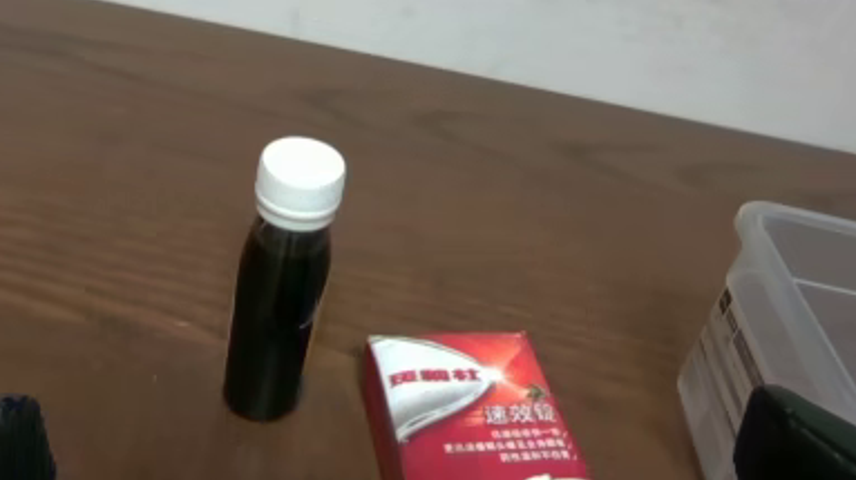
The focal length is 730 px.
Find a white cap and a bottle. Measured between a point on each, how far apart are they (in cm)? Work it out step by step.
White cap: at (305, 166), depth ≈ 23.9 cm
Bottle: at (284, 269), depth ≈ 25.0 cm
Gap in the image plane ≈ 3.6 cm
Depth gap = 25.0 - 23.9 = 1.1 cm
Straight-line distance = sqrt(gap in the image plane^2 + depth gap^2) = sqrt(3.6^2 + 1.1^2) = 3.8 cm
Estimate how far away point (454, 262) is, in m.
0.40
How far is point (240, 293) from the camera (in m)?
0.27
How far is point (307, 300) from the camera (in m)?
0.26
